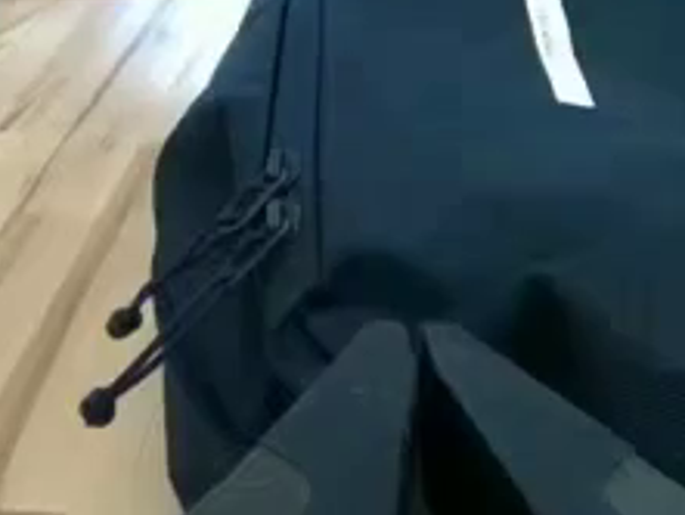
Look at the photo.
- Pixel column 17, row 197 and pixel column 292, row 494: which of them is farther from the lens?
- pixel column 17, row 197
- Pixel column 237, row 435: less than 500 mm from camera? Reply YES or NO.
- YES
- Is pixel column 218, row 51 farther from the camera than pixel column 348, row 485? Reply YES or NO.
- YES
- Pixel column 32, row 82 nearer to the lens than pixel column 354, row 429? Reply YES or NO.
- NO
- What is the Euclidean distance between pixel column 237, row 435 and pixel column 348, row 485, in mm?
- 154 mm
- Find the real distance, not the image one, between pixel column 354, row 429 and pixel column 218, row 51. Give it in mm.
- 562 mm
